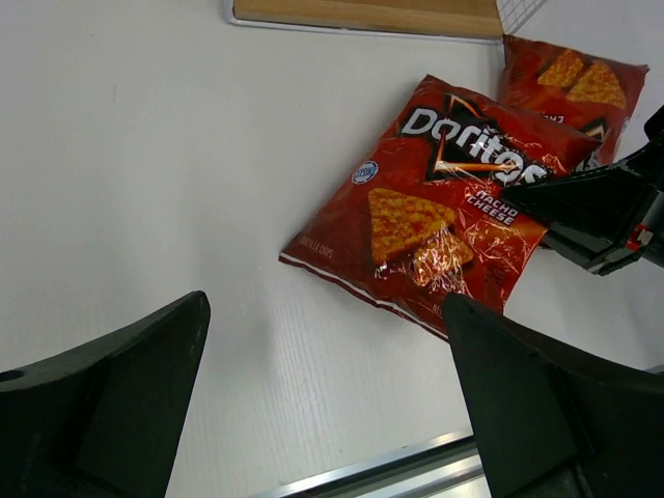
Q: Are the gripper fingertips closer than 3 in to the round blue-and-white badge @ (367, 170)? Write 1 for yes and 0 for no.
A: 0
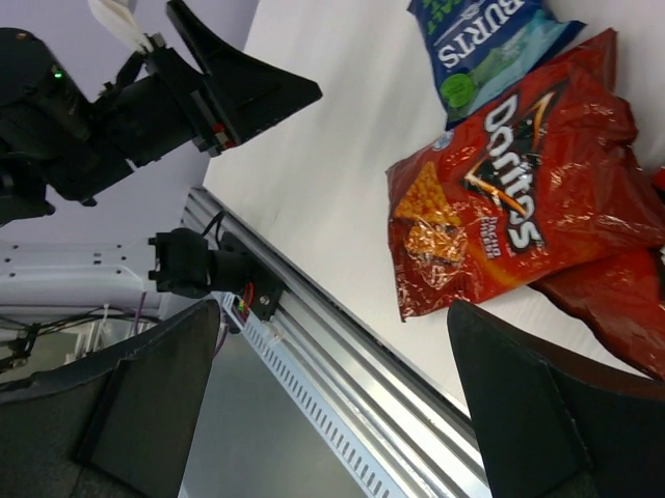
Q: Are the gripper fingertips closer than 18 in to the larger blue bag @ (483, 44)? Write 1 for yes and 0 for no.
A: 1
